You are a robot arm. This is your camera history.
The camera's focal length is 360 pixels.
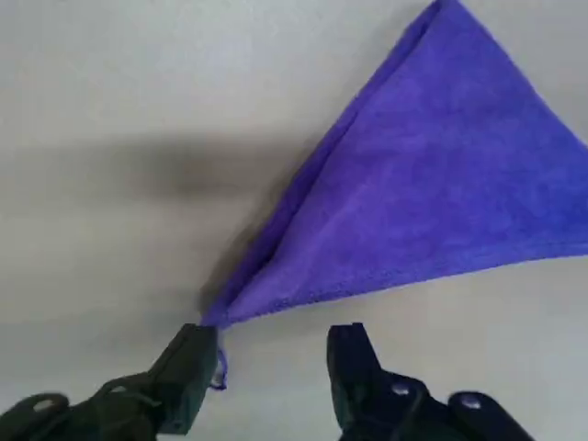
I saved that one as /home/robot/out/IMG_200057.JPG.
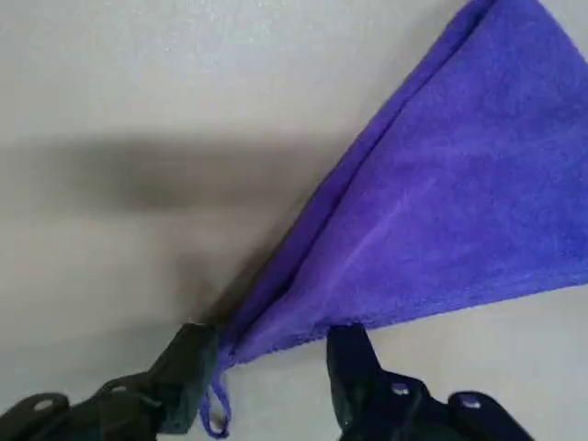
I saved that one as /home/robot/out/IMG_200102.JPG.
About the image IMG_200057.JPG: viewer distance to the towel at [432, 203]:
186 mm
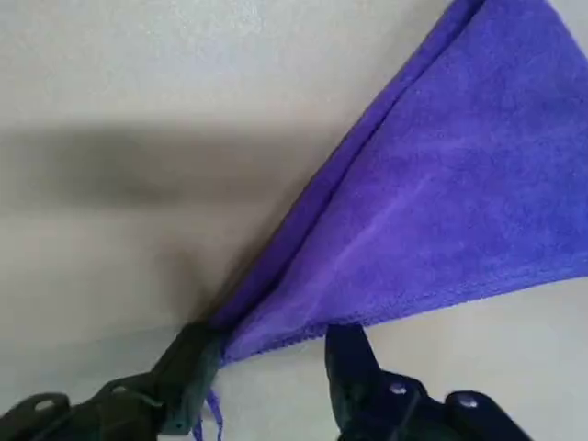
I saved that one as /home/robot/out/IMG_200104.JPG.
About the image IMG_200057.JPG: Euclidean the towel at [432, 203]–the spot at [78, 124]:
172 mm
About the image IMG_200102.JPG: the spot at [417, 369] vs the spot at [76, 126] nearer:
the spot at [76, 126]
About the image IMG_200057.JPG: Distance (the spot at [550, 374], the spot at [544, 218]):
143 mm
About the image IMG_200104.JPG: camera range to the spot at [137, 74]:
117 mm
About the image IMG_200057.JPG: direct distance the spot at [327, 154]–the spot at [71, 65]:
115 mm
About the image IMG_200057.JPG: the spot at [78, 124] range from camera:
153 mm
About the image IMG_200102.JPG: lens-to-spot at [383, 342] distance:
185 mm
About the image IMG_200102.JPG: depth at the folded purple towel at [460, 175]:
148 mm
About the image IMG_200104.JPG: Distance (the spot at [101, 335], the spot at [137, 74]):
106 mm
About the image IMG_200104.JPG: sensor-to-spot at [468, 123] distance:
137 mm
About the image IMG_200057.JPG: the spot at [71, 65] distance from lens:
145 mm
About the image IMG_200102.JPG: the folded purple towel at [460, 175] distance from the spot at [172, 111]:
118 mm
